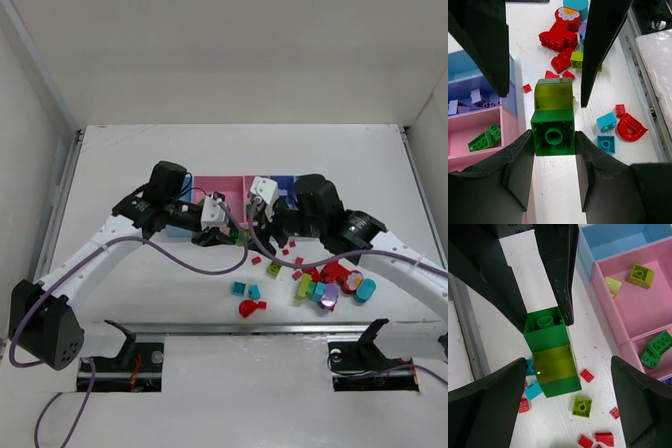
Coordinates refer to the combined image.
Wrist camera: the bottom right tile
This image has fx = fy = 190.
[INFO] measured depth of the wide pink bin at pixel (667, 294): 37 cm
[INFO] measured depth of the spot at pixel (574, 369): 14 cm
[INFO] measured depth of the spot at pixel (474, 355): 37 cm
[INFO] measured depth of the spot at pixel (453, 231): 9 cm
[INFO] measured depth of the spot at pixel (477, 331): 38 cm
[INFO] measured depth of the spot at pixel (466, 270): 11 cm
